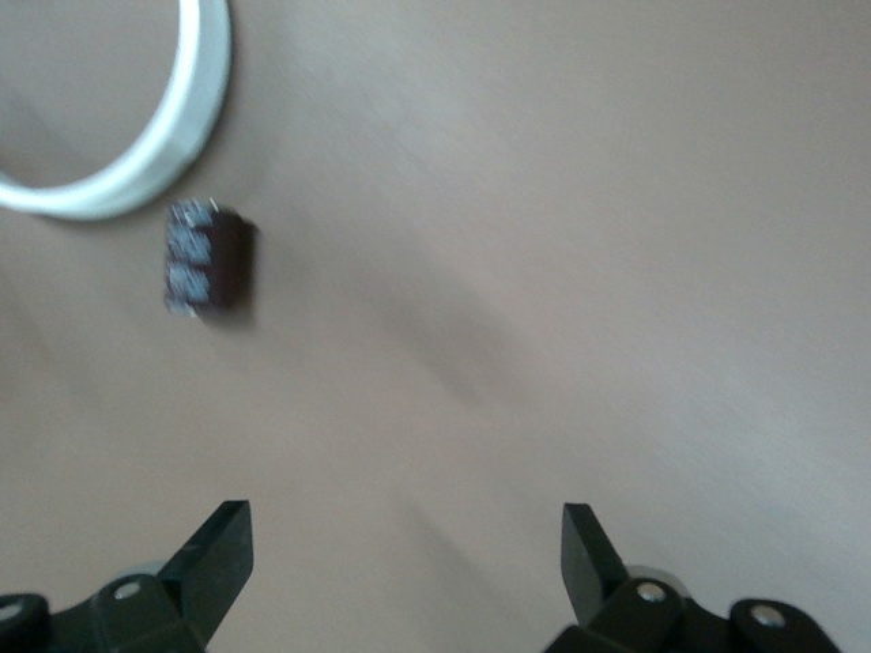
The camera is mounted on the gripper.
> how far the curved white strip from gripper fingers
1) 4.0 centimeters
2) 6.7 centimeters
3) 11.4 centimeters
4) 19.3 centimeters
4)
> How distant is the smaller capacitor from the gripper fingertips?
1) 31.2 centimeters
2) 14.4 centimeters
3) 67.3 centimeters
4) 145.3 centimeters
2)
